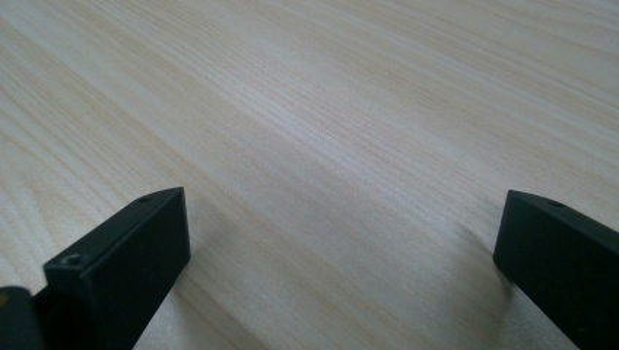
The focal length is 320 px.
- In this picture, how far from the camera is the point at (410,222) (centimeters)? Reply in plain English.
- Measured from the camera, the point at (410,222) is 10.3 centimeters away.
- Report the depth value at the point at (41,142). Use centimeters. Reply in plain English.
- The point at (41,142) appears at a camera distance of 11.7 centimeters.
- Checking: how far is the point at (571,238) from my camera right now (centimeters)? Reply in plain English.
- The distance between the lens and the point at (571,238) is 6.2 centimeters.
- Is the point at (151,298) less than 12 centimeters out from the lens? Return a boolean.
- true
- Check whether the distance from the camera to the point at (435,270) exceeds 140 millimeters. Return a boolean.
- false
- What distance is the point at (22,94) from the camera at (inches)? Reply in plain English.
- The estimated depth of the point at (22,94) from the camera is 5.0 inches.
